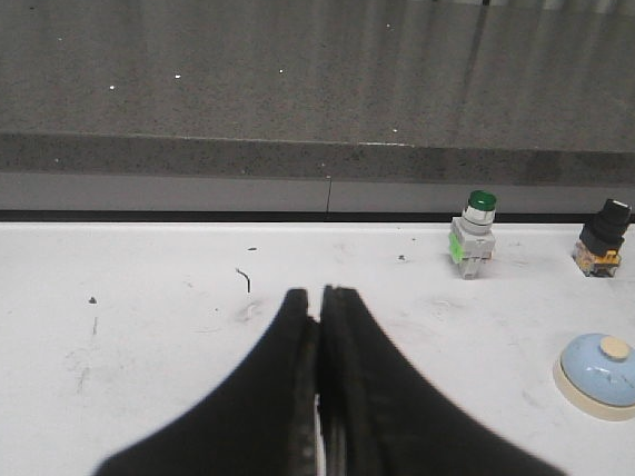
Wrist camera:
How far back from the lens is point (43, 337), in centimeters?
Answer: 42.0 cm.
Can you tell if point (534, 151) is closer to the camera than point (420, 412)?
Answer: No.
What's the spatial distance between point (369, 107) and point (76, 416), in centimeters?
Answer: 40.7 cm.
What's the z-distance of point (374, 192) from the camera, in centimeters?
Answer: 56.3 cm.
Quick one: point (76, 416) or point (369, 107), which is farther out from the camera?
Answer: Point (369, 107).
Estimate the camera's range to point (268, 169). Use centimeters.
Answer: 52.7 cm.
